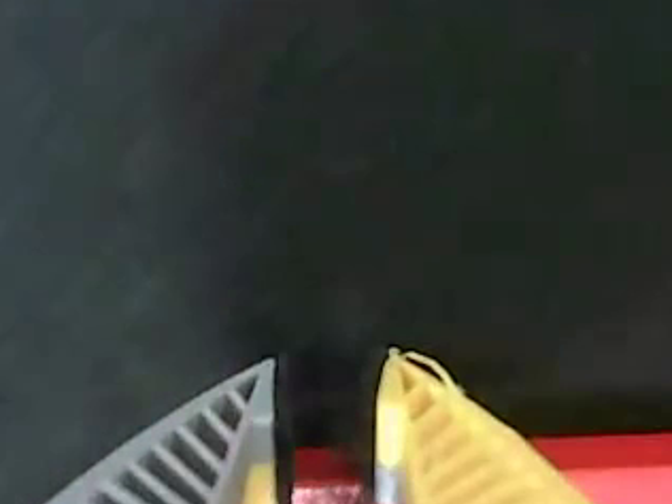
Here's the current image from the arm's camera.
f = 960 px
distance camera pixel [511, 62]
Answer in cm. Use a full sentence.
The z-distance from the camera to pixel [511, 62] is 11.1 cm.
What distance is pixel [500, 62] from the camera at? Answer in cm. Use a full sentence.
In this image, the depth of pixel [500, 62] is roughly 11.1 cm.
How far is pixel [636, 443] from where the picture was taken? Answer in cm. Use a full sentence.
Seen from the camera, pixel [636, 443] lies at a depth of 12.4 cm.
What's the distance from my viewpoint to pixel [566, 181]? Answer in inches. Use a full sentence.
From the viewpoint of this photo, pixel [566, 181] is 4.5 in away.
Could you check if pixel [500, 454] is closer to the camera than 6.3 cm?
no
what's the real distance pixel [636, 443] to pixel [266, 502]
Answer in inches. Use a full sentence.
The estimated distance from pixel [266, 502] to pixel [636, 443] is 1.9 in.
